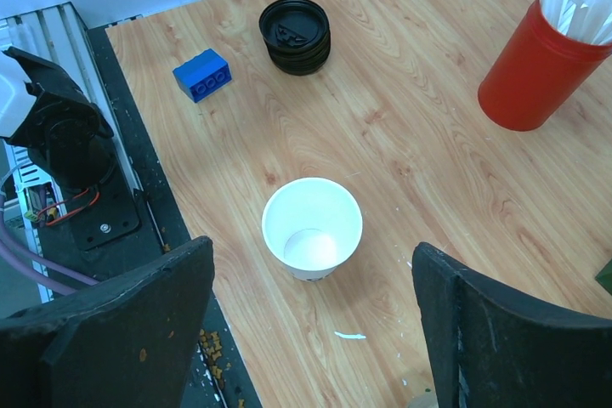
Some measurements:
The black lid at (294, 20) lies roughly 17.6 inches from the fingertips.
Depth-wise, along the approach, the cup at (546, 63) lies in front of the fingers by 12.0 inches.
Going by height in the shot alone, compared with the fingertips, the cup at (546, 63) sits higher.
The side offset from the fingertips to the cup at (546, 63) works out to 10.0 inches to the right.
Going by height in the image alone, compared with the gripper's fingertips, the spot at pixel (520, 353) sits lower.
